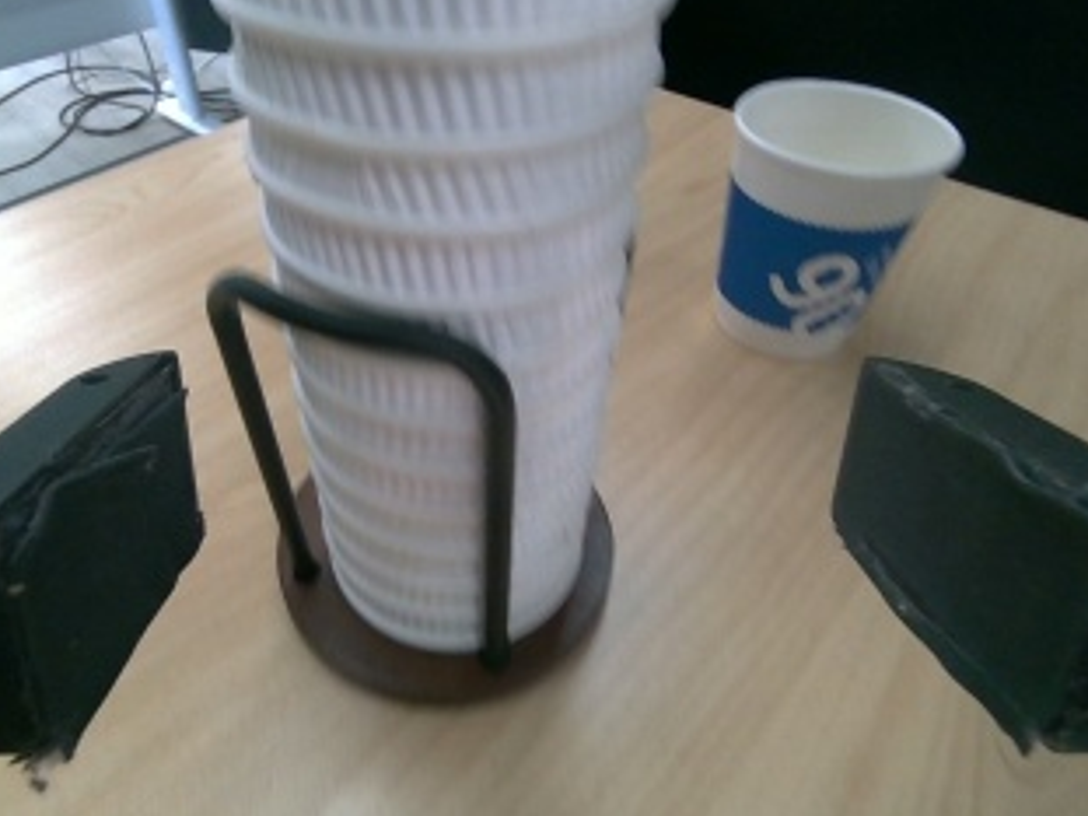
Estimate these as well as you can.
Work out how long the cup at pixel x=848, y=148 is. (Unit: cm)
10.9 centimeters
Estimate depth: the cup at pixel x=848, y=148. (Unit: cm)
30.5 centimeters
